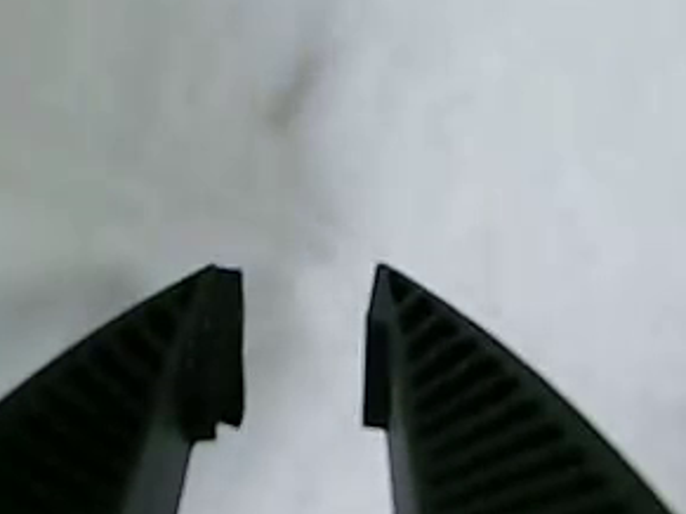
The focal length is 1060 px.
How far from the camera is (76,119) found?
132mm

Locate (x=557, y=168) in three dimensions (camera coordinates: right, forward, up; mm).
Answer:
(27, 137, 11)

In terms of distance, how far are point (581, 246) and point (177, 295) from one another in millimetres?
52

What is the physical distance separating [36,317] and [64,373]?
2.7 centimetres

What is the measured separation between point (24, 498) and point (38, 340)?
4.4 cm

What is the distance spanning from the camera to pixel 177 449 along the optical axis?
0.117 metres

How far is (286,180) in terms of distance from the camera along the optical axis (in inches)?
5.31

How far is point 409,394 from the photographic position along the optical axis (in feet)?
0.359

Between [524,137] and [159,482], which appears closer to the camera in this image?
[159,482]

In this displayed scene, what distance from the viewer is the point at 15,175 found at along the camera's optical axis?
13.2 cm

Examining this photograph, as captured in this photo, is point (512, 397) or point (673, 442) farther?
point (673, 442)

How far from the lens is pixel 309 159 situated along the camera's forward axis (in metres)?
0.135

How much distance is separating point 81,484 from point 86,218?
0.149 feet

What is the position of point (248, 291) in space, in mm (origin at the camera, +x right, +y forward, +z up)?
(-12, 137, -4)

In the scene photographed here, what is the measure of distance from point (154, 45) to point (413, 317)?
0.153 ft

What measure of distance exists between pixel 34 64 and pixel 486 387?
0.068 metres

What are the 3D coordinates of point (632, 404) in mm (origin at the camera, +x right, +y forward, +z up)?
(38, 143, -19)

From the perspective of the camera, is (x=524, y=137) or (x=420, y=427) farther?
(x=524, y=137)

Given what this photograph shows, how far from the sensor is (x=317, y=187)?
13.5cm

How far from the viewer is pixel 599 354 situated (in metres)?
0.142

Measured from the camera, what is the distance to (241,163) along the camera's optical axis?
5.28 inches
